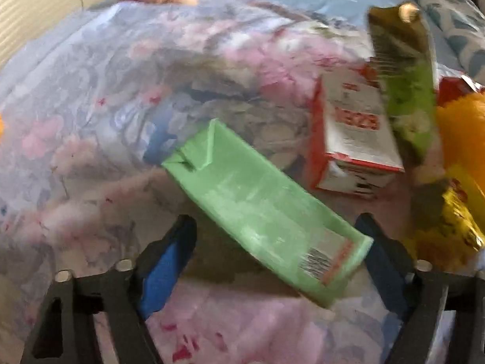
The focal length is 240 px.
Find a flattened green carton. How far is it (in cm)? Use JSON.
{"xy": [269, 208], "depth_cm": 8.7}
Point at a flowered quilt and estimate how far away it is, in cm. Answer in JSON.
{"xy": [88, 114], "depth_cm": 16.5}
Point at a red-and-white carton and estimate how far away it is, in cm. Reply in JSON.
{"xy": [356, 138], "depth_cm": 13.2}
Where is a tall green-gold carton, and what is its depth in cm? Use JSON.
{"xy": [403, 78], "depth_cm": 14.2}
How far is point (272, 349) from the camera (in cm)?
8.8
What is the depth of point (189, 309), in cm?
9.6
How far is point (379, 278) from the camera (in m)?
0.080
